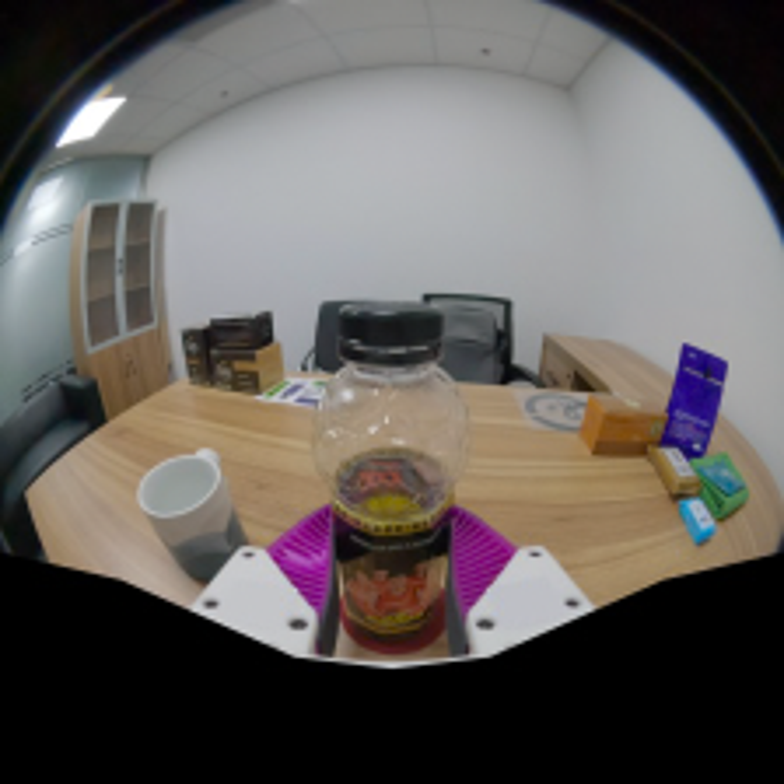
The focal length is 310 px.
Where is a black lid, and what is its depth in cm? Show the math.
Location: (372, 334)
Edge pixels: (341, 334), (439, 334)
Size in pixels = 439 - 341 = 98 px
Real size ≈ 3.2 cm
Depth = focal length · real size / size in pixels = 310 · 3.2 / 98 = 10.1 cm
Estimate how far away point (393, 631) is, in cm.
12.8
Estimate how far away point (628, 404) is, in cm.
39.0
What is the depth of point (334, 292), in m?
1.767
